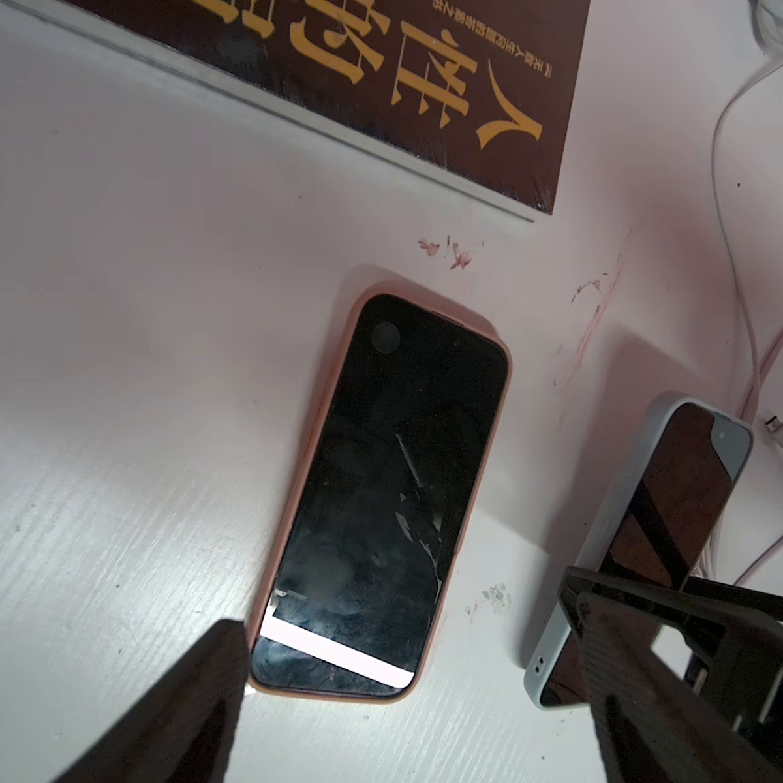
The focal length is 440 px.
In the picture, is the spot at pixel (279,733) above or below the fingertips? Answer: In the picture, the spot at pixel (279,733) is below the fingertips.
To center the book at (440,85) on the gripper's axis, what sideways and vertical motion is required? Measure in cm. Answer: The gripper should go 0.9cm to the right and 10.9cm up.
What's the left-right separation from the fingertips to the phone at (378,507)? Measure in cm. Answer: Probably 1.5cm to the left.
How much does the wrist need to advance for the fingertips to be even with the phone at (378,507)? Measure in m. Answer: That'd be 0.078m.
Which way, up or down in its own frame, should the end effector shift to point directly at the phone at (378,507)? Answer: The gripper should go down.
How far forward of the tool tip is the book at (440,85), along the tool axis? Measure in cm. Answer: 13.8cm from the fingertips.
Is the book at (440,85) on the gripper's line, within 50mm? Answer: no
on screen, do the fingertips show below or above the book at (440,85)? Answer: The fingertips appear below the book at (440,85) in the photo.
